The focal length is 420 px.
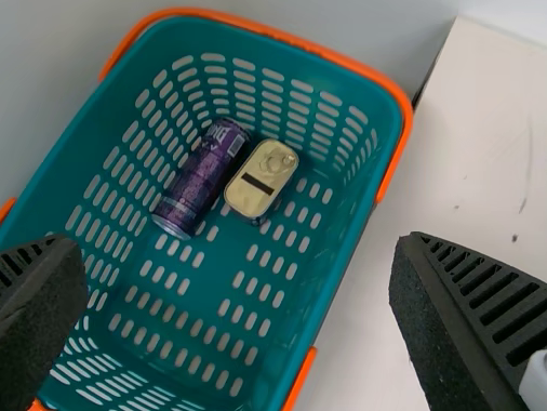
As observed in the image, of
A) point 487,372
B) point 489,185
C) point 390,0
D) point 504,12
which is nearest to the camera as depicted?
point 487,372

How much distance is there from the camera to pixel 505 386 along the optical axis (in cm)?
6.9

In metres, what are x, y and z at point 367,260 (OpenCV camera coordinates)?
(0.085, 0.050, 0.385)

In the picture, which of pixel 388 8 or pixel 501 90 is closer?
pixel 501 90

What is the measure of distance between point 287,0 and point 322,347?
452 millimetres

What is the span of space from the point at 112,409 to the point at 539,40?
55.9 centimetres

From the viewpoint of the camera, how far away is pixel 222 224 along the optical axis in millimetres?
533

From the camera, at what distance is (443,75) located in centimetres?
45.0

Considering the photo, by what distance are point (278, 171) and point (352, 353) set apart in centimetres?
23.3

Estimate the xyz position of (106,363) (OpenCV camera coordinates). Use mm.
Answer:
(-174, 165, 434)

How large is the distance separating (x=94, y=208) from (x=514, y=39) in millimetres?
484

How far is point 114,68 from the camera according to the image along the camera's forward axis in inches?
14.81

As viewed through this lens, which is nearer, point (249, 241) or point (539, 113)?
point (539, 113)

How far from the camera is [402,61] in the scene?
0.571m

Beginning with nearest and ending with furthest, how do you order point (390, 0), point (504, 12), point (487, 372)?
point (487, 372)
point (504, 12)
point (390, 0)

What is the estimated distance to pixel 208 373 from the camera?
47.5cm

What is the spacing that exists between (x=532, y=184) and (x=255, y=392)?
1.080 ft

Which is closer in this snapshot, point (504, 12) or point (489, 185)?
point (489, 185)

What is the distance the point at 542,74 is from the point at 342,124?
0.219 metres

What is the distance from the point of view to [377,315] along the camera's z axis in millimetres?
369

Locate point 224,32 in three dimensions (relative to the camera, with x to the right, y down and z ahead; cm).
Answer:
(-5.0, -17.4, 42.4)

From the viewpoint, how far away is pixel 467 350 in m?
0.077

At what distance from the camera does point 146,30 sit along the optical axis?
0.398 metres
